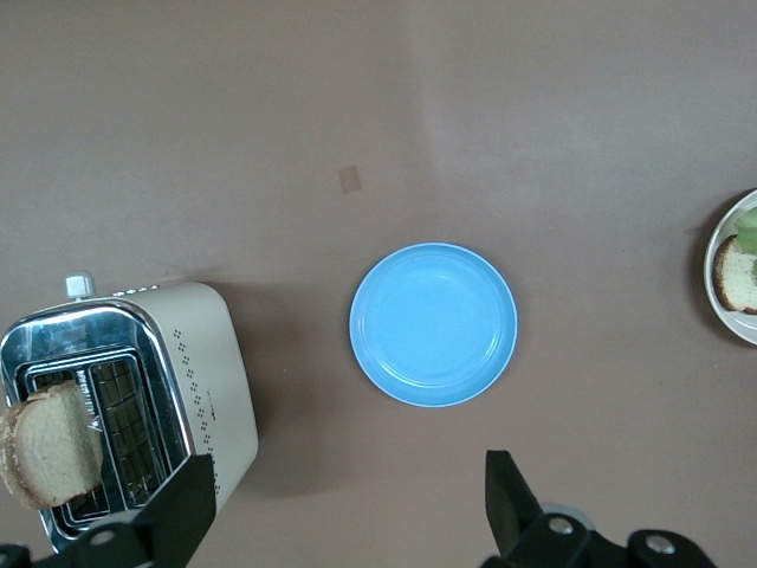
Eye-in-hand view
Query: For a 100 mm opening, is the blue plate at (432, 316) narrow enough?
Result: No.
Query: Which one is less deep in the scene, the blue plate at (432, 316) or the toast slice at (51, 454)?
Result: The toast slice, by the look of it.
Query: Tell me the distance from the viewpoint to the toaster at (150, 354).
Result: I'd estimate 394 mm.
